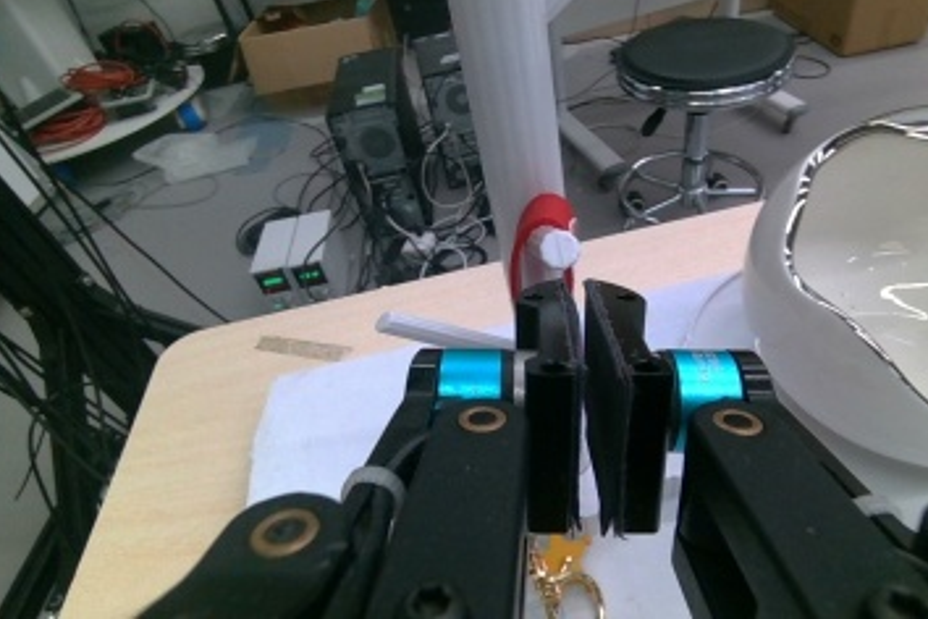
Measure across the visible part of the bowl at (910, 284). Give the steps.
Real size ≈ 12.1 cm
Edge pixels: (909, 111), (909, 460)
Size in pixels = 460 − 111 = 349 px
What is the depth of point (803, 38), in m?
2.153
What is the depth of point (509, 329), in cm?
33.1
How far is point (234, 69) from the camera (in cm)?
256.0
